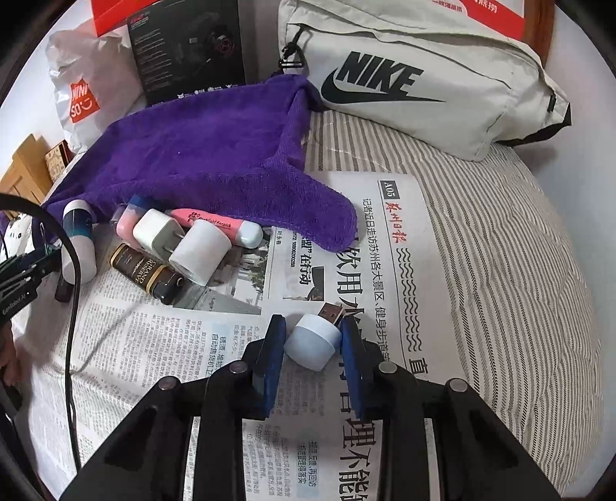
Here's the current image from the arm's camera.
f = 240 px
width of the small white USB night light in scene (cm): 2.3
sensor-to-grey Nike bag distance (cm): 16.2
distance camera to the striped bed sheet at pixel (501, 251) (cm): 15.7
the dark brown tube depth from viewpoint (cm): 13.1
